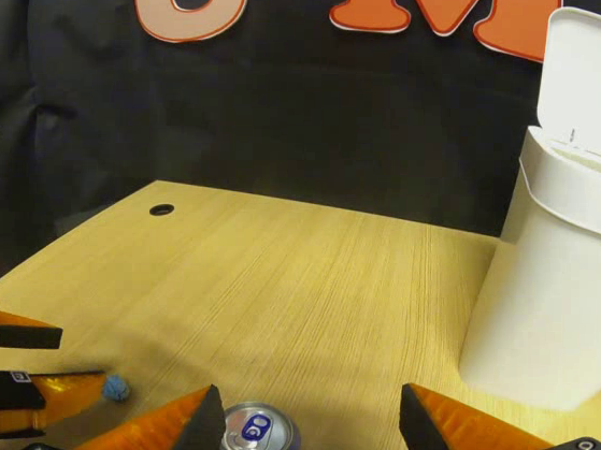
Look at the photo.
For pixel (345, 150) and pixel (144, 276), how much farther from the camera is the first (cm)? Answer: 13.7
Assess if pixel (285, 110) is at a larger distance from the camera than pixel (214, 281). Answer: yes
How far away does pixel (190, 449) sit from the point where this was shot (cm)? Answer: 9.3
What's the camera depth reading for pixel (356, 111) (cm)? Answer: 53.9
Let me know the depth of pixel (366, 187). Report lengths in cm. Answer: 61.7
